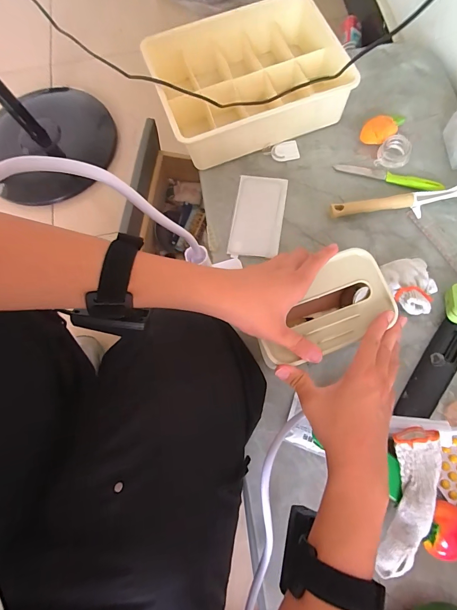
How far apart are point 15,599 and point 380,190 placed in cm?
64.6

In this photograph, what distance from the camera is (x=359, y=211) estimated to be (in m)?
0.497

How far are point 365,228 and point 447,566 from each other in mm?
487

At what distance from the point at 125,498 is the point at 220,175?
19.24 inches

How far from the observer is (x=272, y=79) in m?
0.554

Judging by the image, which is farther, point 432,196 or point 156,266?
point 432,196

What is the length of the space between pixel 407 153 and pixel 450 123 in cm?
8.8

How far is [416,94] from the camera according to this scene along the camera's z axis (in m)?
0.549

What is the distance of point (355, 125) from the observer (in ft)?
1.777

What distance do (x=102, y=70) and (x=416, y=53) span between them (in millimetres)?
860

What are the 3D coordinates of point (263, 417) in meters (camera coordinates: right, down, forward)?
(0.053, 0.160, 0.448)

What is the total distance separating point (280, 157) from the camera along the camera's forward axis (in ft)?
1.809

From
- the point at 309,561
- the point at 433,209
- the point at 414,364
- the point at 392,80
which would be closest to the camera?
the point at 309,561

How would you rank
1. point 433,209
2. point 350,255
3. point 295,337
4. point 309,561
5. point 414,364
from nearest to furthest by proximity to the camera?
point 309,561, point 295,337, point 350,255, point 414,364, point 433,209

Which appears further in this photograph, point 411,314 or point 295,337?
point 411,314

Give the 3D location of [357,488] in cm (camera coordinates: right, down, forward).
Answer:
(11.0, 15.3, 25.4)

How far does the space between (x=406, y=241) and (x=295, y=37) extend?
440 mm

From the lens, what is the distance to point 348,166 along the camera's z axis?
1.741 feet

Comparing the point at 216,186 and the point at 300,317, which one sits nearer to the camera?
the point at 300,317

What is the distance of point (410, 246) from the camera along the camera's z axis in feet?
1.588

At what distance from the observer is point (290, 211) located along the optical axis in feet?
1.745

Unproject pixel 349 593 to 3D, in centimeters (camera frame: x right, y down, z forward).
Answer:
(9.1, 21.5, 22.6)

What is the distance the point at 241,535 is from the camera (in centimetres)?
63.9
